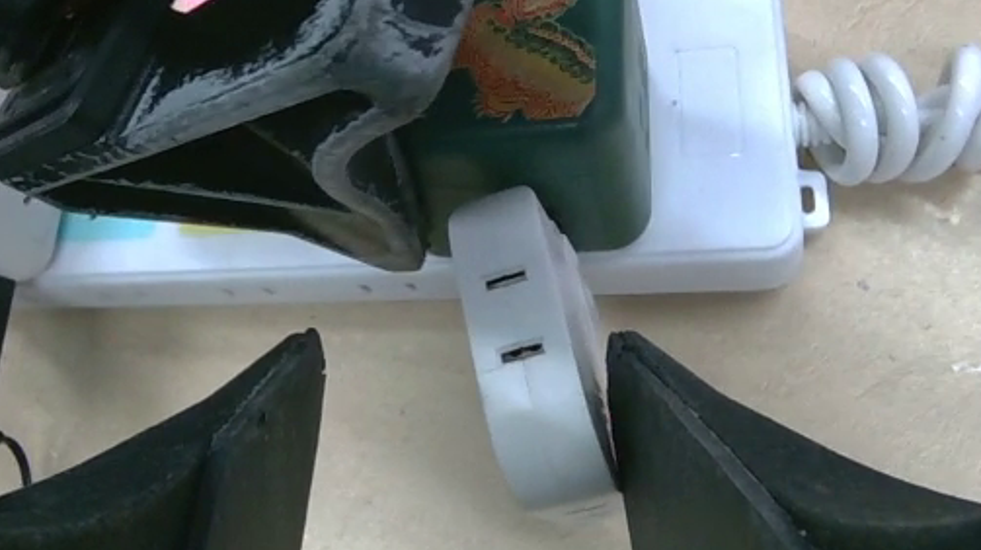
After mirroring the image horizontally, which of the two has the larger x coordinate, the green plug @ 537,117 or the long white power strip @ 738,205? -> the green plug
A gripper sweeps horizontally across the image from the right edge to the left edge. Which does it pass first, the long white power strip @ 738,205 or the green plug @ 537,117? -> the long white power strip
